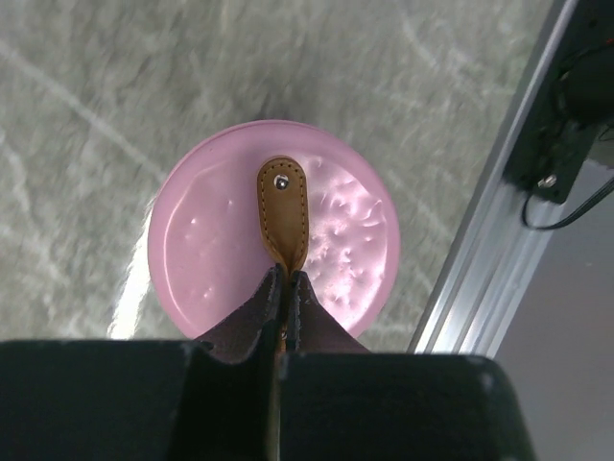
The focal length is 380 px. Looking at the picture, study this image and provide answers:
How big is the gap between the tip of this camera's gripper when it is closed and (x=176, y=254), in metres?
0.05

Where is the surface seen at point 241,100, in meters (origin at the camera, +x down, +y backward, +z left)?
(-0.102, -0.288, 0.050)

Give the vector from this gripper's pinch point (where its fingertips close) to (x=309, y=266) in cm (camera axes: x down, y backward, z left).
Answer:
(-0.4, -0.6, -0.7)

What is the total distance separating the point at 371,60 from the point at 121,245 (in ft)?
0.81

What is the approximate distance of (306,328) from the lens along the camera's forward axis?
8.7 centimetres

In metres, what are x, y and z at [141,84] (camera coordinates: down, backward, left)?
(-0.108, -0.273, 0.120)

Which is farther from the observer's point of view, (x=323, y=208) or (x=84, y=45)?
(x=84, y=45)

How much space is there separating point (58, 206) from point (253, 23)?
0.20m

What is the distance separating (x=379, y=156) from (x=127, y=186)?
204 millimetres

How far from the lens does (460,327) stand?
0.37 meters

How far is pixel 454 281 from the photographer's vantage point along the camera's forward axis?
356 millimetres

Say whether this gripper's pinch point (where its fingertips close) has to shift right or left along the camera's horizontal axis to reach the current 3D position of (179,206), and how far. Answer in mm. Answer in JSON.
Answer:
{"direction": "left", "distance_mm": 43}

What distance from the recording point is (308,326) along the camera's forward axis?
0.09m

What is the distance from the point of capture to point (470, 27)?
1.021 ft

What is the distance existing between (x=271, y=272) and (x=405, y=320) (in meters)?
0.25

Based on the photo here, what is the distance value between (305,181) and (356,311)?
61 mm

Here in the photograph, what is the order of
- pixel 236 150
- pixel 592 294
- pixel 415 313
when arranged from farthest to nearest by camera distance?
1. pixel 592 294
2. pixel 415 313
3. pixel 236 150

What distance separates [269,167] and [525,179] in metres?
0.29

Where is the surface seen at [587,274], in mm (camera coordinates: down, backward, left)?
(43, -385, -292)

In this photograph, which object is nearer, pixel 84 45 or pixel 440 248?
pixel 84 45

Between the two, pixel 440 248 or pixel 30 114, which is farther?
pixel 440 248

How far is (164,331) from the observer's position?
313 millimetres

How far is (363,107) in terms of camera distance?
0.31 meters

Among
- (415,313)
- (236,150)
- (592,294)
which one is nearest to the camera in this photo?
(236,150)

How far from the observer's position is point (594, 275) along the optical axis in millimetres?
387

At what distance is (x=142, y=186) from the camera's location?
28.7 cm

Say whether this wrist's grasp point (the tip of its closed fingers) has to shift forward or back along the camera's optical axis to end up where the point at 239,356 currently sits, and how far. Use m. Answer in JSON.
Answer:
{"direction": "back", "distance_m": 0.081}
